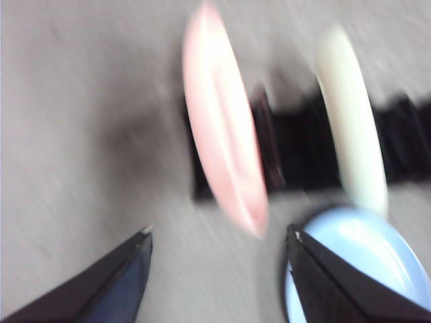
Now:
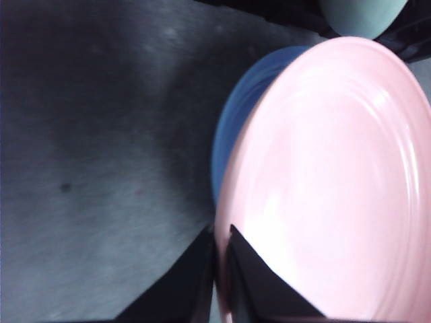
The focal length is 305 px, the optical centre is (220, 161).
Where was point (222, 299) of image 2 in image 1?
on the gripper
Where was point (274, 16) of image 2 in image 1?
[311, 190]
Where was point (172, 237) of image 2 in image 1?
out of view
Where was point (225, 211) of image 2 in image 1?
moved
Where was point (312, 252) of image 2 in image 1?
out of view
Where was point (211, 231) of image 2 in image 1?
on the gripper
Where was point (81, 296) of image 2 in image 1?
out of view
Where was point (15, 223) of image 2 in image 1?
out of view
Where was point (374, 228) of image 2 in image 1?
out of view
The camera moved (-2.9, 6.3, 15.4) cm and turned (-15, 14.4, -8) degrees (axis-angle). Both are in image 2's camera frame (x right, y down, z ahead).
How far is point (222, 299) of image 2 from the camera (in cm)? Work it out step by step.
In image 1: it moves with the camera, so can't triangulate
Depth by eye: about 10.4 cm
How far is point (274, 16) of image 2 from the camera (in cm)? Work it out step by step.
In image 1: (311, 190)
Lens distortion: small
Without the rotation = (311, 190) rotated by (15, -14.4, 8) degrees = (233, 117)
Parallax in y = 117 - 16 = 101 px
Pixels from centre = 117 - 161 = -44 px
Depth = (focal length * move down - pixels from centre * move ahead) / parallax = (305 * 6.3 - (-44) * 15.4) / 101 = (1921.5 - (-677.6)) / 101 = 2599.1 / 101 = 25.7 cm
